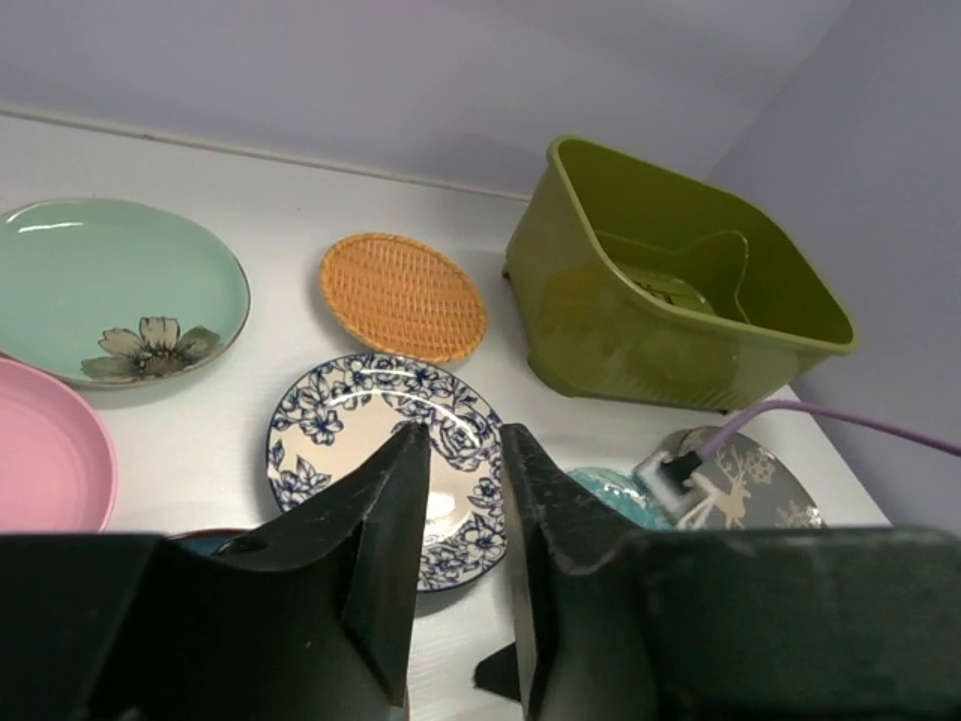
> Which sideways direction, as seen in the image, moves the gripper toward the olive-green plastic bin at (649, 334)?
Right.
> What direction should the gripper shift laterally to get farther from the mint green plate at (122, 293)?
Right.
